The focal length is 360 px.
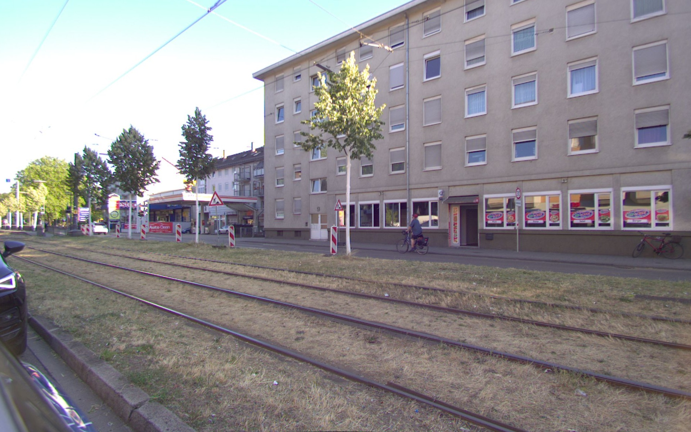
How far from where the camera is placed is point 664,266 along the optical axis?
498 inches

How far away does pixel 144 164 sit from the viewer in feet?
88.2

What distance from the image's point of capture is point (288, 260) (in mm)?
13157

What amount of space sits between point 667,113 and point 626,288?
41.0ft

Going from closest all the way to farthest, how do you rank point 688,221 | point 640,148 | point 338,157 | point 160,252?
point 688,221 → point 640,148 → point 160,252 → point 338,157

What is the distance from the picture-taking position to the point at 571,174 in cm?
1707

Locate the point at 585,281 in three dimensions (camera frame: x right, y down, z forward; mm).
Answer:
(5311, 1409, 7764)

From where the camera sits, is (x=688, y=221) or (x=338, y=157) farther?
(x=338, y=157)

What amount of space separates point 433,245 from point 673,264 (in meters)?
8.76

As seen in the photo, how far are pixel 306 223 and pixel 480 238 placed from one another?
541 inches

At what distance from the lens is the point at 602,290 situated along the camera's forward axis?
6.93m

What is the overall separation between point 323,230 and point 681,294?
22.6m

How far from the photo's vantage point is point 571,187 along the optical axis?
1712 cm

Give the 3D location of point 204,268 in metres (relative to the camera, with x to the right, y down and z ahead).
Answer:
(-4.38, 1.68, 11.61)

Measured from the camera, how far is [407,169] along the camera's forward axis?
2272 cm

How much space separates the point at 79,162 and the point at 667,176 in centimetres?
4046

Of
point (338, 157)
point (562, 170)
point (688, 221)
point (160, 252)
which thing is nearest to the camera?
point (688, 221)

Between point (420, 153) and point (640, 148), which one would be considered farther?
point (420, 153)

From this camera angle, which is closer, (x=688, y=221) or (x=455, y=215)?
(x=688, y=221)

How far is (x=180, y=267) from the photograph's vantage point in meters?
11.9

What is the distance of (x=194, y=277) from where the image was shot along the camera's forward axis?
987 cm

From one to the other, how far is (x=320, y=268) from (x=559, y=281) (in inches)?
246

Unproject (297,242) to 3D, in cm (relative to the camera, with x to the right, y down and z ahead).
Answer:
(-334, 207, 2795)
